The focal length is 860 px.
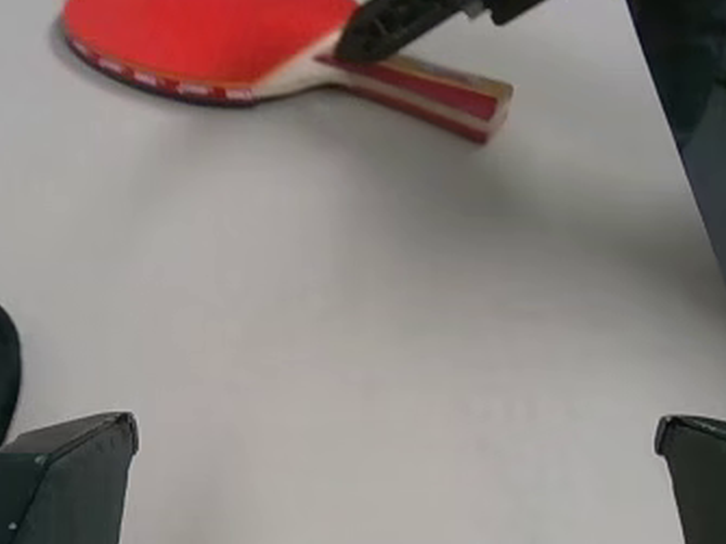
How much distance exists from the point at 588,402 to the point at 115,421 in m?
0.221

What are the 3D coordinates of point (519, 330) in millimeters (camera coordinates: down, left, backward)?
(22, -57, -316)

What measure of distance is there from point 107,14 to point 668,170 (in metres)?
0.297

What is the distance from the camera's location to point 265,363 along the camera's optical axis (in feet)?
0.944

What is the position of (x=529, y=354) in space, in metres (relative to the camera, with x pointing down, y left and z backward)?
(0.030, -0.059, -0.307)

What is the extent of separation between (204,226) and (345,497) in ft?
0.467

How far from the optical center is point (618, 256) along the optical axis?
0.358 meters

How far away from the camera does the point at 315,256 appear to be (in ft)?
1.108

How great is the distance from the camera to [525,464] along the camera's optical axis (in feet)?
0.873

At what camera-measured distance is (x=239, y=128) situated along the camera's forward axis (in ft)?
1.335

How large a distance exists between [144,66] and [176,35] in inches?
1.46

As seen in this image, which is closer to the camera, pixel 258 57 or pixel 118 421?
pixel 118 421

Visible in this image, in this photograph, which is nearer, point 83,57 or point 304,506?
point 304,506

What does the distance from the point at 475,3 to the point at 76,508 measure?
335 millimetres

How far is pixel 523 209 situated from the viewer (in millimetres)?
379

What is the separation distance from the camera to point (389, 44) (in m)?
0.411

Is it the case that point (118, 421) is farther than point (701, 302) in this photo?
No

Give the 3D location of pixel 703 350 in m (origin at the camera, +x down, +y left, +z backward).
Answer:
(0.029, -0.125, -0.317)

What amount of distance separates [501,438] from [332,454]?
5.6cm

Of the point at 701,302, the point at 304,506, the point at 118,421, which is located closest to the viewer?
the point at 118,421

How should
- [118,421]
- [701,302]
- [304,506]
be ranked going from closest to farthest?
[118,421] < [304,506] < [701,302]

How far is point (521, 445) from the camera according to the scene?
0.272 metres

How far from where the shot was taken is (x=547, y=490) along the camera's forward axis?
25.9cm
